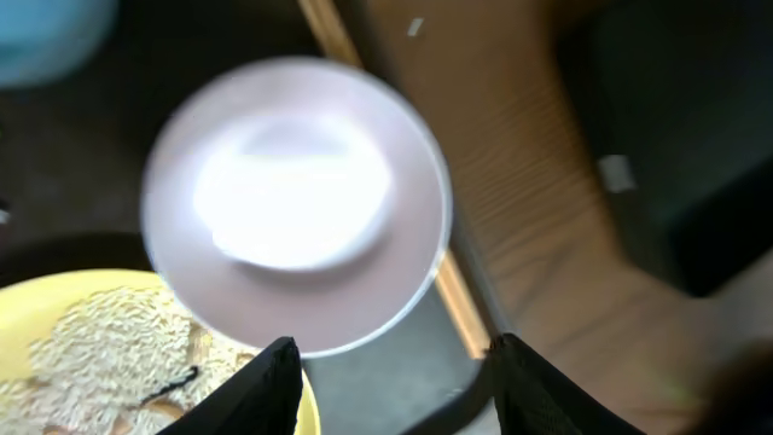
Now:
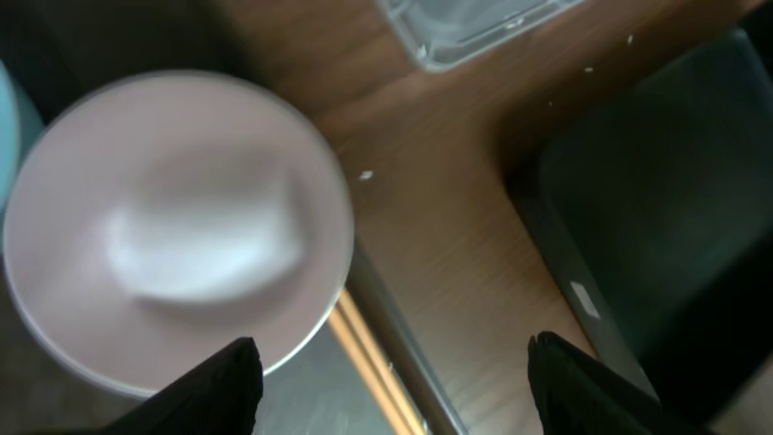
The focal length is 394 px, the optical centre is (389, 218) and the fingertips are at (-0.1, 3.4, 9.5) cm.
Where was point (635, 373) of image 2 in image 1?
[659, 248]
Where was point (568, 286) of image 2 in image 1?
[601, 161]
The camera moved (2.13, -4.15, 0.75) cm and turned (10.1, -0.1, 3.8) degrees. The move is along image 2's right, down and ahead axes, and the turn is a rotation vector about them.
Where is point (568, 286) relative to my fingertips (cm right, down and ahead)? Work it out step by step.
Same point in image 1: (601, 161)
Lens distortion: small
Corrected for the turn = (601, 161) rotated by (-10.1, 0.1, -3.8) degrees = (597, 217)
Shift in y = 217 - 286 = -69 px
Pixels from centre = 217 - 218 = -1 px
Depth = (focal length × move down - pixels from centre × move ahead) / shift = (394 × (-4.15) - (-1) × 0.75) / (-69) = (-1635.1 - (-0.75)) / (-69) = -1634.35 / (-69) = 23.7 cm
Right of the camera = (x - centre x) × depth / focal length = (568 - 389) × 23.7 / 394 = 10.8 cm
Down from the camera = (y - centre y) × depth / focal length = (286 - 218) × 23.7 / 394 = 4.1 cm
Offset = (right, down, depth) - fingertips = (10.8, 4.1, 23.7) - (-0.1, 3.4, 9.5) = (10.9, 0.7, 14.2) cm
Between the fingers? no
